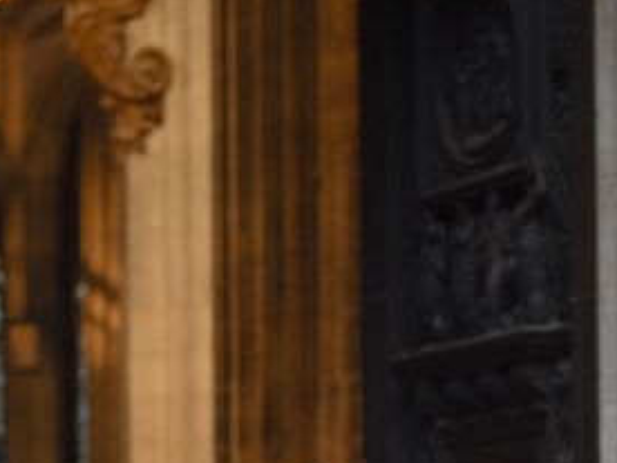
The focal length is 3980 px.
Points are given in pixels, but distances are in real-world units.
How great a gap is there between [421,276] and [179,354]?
12213mm

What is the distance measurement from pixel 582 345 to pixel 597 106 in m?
0.88

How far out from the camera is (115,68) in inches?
1064

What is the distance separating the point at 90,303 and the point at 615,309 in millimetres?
21416

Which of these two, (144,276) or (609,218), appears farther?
(144,276)

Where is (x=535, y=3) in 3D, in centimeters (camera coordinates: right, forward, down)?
(86, 1501, -86)

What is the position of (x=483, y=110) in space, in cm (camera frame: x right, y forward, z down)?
(68, 1552, -47)

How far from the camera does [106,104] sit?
27.2m

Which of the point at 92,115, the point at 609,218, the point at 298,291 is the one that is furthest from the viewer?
the point at 92,115

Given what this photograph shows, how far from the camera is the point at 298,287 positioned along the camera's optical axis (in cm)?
2244

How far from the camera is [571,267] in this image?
14659mm

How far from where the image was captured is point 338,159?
2193 cm

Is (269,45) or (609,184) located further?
(269,45)

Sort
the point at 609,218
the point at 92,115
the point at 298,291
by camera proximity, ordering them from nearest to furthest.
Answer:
the point at 609,218
the point at 298,291
the point at 92,115

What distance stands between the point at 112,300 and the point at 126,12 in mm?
8280

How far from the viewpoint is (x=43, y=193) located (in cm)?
3748

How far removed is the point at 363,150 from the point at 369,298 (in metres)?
0.61

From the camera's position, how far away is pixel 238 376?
74.4 feet

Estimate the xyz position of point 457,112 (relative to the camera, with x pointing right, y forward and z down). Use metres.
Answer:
(0.59, 15.75, -0.47)

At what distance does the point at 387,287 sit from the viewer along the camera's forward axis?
16011 mm

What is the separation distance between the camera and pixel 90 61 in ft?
88.7

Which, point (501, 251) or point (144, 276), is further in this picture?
point (144, 276)

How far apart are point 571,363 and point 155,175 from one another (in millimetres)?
13449
